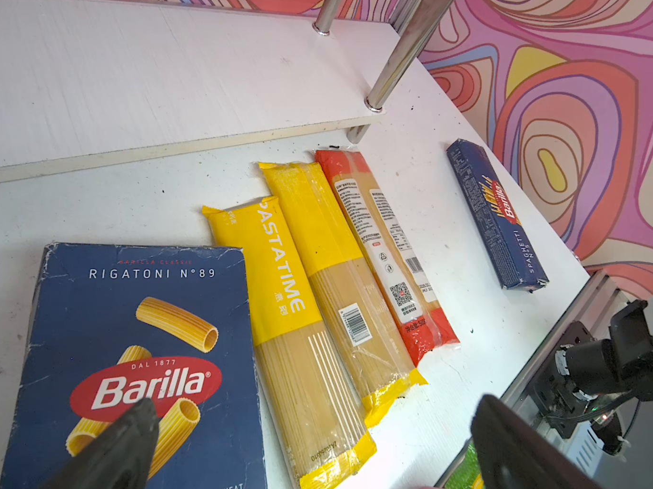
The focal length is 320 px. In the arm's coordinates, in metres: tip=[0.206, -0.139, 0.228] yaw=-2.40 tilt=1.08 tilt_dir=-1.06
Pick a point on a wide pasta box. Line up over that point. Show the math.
Wide pasta box: pixel (140, 317)
Spot straight below the gripper: (221, 442)
Gap right in the picture ≈ -0.068 m
Gap up in the picture ≈ 0.071 m
Picture right, in the arm's axes = (cos(yaw), sin(yaw)) = (cos(-2.40), sin(-2.40)) = (-0.737, -0.675)
Picture up, in the arm's axes = (-sin(yaw), cos(yaw)) = (0.675, -0.737)
Move = gap right × picture right + gap up × picture up = -0.068 × (-0.737, -0.675) + 0.071 × (0.675, -0.737) = (0.098, -0.006) m
Target = tip + move = (0.206, -0.139) + (0.098, -0.006) = (0.304, -0.145) m
Distance to move = √(0.098² + (-0.006)²) = 0.098 m
Lined up before the move (within 0.02 m)? 0.098 ≥ 0.02, so no
